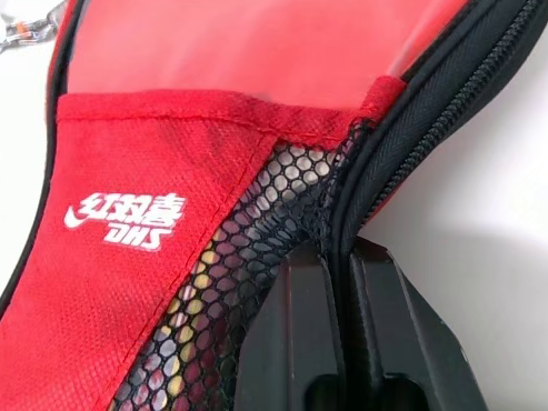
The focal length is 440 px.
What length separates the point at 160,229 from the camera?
0.11m

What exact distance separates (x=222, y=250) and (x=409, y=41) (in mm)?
63

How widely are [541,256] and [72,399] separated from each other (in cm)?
11.4

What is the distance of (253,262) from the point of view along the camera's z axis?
0.10m

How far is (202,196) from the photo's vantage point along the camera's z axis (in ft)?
0.35

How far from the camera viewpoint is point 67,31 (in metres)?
0.17

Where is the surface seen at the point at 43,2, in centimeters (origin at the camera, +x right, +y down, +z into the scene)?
(-12.2, -10.8, 23.9)

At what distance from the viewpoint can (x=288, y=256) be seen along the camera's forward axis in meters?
0.08

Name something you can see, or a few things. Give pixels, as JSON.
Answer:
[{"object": "mesh pocket", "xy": [219, 316]}]

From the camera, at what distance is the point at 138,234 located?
4.27 inches

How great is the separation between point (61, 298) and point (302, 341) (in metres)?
0.08

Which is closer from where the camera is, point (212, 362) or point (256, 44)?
point (212, 362)

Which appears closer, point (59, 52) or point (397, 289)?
point (397, 289)

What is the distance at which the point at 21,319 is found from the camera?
12.1cm

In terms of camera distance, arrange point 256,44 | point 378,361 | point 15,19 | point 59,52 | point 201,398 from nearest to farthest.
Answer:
point 378,361
point 201,398
point 256,44
point 59,52
point 15,19

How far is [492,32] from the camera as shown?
3.45 inches

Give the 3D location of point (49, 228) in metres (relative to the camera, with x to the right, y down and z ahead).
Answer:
(-0.067, 0.007, 0.133)

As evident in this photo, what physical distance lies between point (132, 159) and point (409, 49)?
0.250 ft
